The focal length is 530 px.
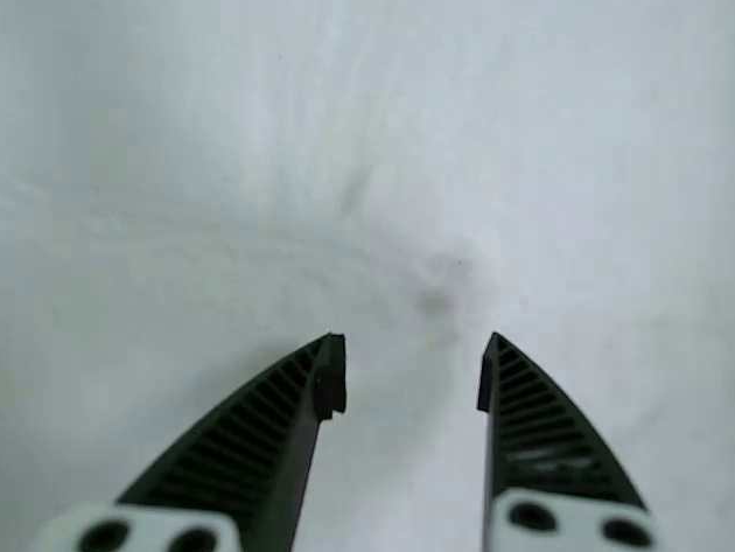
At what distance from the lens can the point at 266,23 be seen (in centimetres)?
13.7

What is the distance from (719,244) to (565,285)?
3.9 cm

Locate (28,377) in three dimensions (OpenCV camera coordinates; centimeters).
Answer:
(-9.1, 2.7, 14.3)

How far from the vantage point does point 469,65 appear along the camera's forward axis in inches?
5.29

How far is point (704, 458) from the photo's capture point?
0.13 metres

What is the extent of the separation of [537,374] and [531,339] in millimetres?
25

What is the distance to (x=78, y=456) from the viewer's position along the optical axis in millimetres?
142

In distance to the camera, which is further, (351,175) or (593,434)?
(351,175)

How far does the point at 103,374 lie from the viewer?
14.2 centimetres

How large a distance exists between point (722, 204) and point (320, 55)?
108mm

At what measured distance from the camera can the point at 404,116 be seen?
0.14 meters

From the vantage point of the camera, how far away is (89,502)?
0.14m

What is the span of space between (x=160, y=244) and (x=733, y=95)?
15.1cm

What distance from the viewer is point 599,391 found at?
134 mm

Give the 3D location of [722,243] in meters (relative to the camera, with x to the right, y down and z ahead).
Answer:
(0.089, -0.008, 0.132)

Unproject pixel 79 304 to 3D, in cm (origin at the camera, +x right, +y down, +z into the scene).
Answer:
(-7.7, 0.7, 14.1)

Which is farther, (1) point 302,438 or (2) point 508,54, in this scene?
(2) point 508,54

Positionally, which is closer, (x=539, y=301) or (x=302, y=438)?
(x=302, y=438)

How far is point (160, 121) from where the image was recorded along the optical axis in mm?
139

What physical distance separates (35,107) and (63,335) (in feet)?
0.20

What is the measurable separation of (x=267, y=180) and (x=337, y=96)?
2.8 cm
